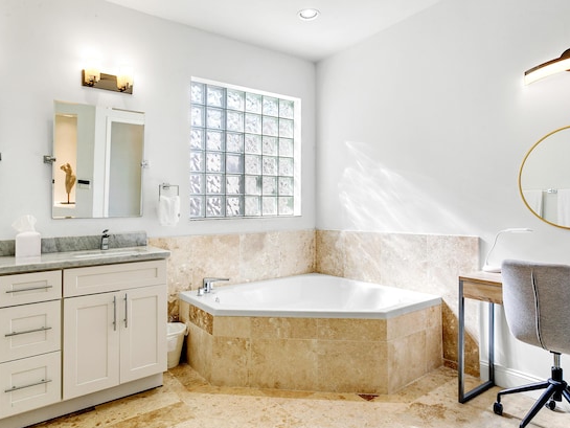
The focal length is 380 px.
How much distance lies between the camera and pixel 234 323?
255 cm

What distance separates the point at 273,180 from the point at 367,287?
4.70ft

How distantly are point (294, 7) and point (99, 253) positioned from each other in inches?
90.8

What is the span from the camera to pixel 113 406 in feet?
7.71

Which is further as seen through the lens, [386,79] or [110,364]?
[386,79]

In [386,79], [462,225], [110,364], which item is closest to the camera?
[110,364]

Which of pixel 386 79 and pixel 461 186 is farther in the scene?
pixel 386 79

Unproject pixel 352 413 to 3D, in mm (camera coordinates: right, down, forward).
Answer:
(401, 1174, 2206)

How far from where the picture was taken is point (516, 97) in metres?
2.46

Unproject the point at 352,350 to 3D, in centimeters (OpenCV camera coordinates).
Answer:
(45, 89, 246)

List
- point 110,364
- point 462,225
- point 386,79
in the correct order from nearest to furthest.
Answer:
point 110,364 → point 462,225 → point 386,79

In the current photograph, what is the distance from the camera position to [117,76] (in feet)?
9.47

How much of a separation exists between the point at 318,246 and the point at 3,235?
8.73 ft

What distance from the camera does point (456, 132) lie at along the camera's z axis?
9.21ft

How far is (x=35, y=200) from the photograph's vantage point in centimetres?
259

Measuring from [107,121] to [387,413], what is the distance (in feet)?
8.99

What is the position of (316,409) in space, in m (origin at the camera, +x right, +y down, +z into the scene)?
(0.19, 1.17, 2.26)

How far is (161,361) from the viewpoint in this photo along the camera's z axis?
2528 mm

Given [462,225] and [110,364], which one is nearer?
[110,364]

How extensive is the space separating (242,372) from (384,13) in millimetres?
2935

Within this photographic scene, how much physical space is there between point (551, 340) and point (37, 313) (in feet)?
8.83

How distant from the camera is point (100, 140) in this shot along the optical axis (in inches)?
111

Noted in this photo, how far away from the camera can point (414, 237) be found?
3.06 metres
